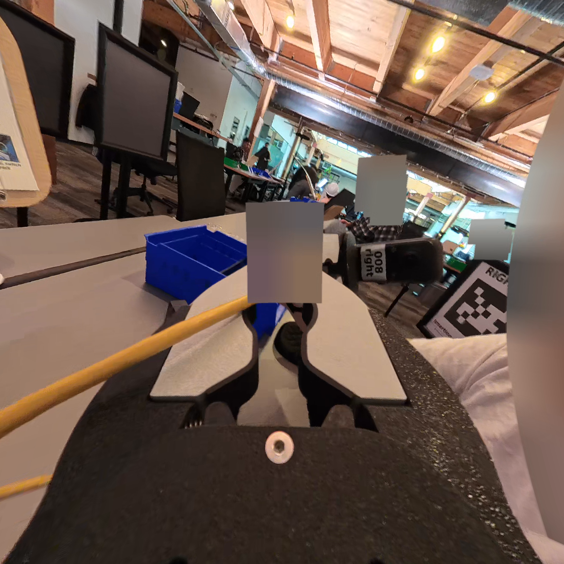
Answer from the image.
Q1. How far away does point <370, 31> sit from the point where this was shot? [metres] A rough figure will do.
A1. Point <370, 31> sits about 3.88 metres away.

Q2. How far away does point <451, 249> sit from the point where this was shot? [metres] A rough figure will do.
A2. Point <451, 249> sits about 4.58 metres away.

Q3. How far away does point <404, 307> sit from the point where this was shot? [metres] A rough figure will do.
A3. Point <404, 307> sits about 3.48 metres away.

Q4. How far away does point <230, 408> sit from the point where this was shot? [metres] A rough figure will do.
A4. Point <230, 408> sits about 0.07 metres away.

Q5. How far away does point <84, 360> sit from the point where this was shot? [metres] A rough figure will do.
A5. Point <84, 360> sits about 0.30 metres away.

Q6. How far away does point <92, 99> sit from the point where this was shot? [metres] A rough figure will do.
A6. Point <92, 99> sits about 4.03 metres away.

